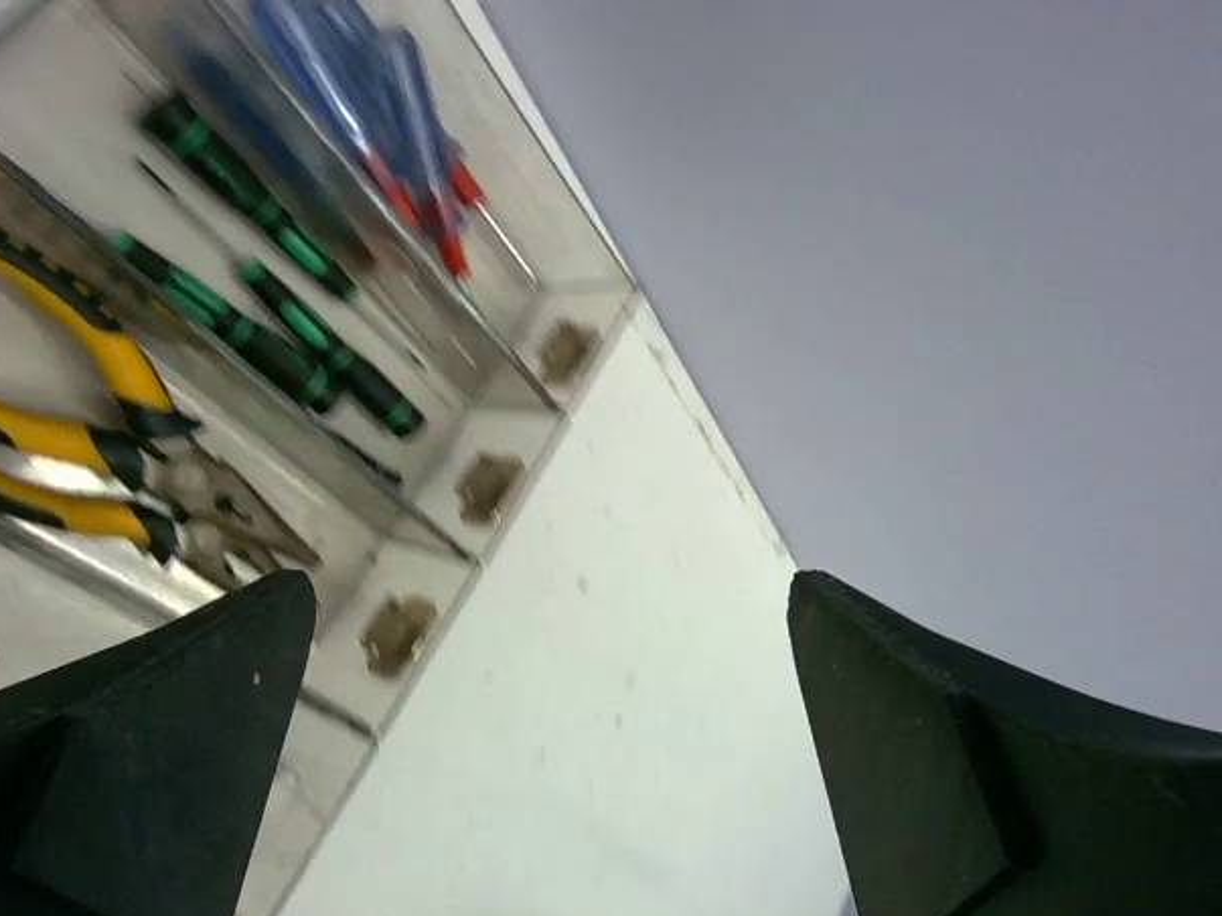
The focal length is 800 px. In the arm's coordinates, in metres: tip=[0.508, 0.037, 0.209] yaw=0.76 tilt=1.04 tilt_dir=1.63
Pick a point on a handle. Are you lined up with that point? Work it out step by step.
Handle: at (43, 282)
Where the gripper would land, going straight down: (164, 487)
Error right in the picture ~ -0.032 m
Error up in the picture ~ 0.066 m
Picture right, in the arm's axes = (cos(yaw), sin(yaw)) = (cos(0.76), sin(0.76)) = (0.725, 0.689)
Picture up, in the arm's axes = (-sin(yaw), cos(yaw)) = (-0.689, 0.725)
Move = error right * picture right + error up * picture up = -0.032 * (0.725, 0.689) + 0.066 * (-0.689, 0.725) = (-0.069, 0.026) m
Target = tip + move = (0.508, 0.037) + (-0.069, 0.026) = (0.439, 0.063) m
Distance to move = sqrt((-0.069)**2 + 0.026**2) = 0.074 m
Lined up (within 0.02 m)? 0.074 >= 0.02, so no
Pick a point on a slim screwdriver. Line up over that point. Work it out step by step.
Slim screwdriver: at (363, 379)
Where the gripper would land, going straight down: (164, 487)
Error right in the picture ~ 0.085 m
Error up in the picture ~ 0.035 m
Picture right, in the arm's axes = (cos(yaw), sin(yaw)) = (cos(0.76), sin(0.76)) = (0.725, 0.689)
Picture up, in the arm's axes = (-sin(yaw), cos(yaw)) = (-0.689, 0.725)
Move = error right * picture right + error up * picture up = 0.085 * (0.725, 0.689) + 0.035 * (-0.689, 0.725) = (0.038, 0.084) m
Target = tip + move = (0.508, 0.037) + (0.038, 0.084) = (0.546, 0.121) m
Distance to move = sqrt(0.038**2 + 0.084**2) = 0.092 m
Already lined up (within 0.02 m)? 0.092 >= 0.02, so no
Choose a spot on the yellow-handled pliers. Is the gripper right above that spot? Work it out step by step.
Yellow-handled pliers: at (215, 517)
Where the gripper would land, going straight down: (164, 487)
Error right in the picture ~ 0.019 m
Error up in the picture ~ -0.014 m
Picture right, in the arm's axes = (cos(yaw), sin(yaw)) = (cos(0.76), sin(0.76)) = (0.725, 0.689)
Picture up, in the arm's axes = (-sin(yaw), cos(yaw)) = (-0.689, 0.725)
Move = error right * picture right + error up * picture up = 0.019 * (0.725, 0.689) + (-0.014) * (-0.689, 0.725) = (0.023, 0.003) m
Target = tip + move = (0.508, 0.037) + (0.023, 0.003) = (0.531, 0.040) m
Distance to move = sqrt(0.023**2 + 0.003**2) = 0.023 m
Lined up (within 0.02 m)? 0.023 >= 0.02, so no
